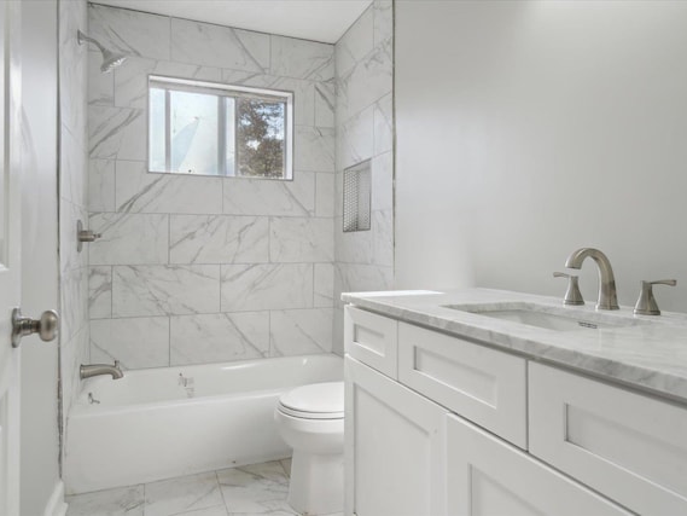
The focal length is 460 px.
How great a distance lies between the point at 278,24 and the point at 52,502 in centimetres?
292

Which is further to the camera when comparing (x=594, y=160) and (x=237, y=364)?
(x=237, y=364)

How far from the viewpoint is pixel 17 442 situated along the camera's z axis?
87 cm

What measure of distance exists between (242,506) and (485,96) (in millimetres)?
2054

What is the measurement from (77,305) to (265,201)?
133cm

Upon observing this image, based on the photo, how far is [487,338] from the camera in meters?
0.94

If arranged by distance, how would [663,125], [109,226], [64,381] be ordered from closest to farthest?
1. [663,125]
2. [64,381]
3. [109,226]

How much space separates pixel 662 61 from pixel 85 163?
110 inches

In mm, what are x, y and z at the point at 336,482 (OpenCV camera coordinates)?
(-33, 998, 2064)

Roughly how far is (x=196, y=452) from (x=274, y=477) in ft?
1.37

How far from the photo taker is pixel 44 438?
1.75 m

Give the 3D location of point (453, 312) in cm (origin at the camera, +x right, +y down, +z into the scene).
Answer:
(28, 14, 119)

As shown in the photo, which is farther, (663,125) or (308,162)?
(308,162)

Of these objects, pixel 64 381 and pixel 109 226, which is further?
pixel 109 226

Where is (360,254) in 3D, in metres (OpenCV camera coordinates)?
(0.11, -0.02, 2.98)

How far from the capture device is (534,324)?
4.63 ft

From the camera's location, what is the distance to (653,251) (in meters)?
1.25

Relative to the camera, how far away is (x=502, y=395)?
2.95 feet

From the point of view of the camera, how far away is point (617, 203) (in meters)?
1.34

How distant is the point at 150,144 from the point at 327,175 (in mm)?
1211

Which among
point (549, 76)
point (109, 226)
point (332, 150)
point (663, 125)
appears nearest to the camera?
point (663, 125)

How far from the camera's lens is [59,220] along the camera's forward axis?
1.94m

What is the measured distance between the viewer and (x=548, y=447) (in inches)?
31.1
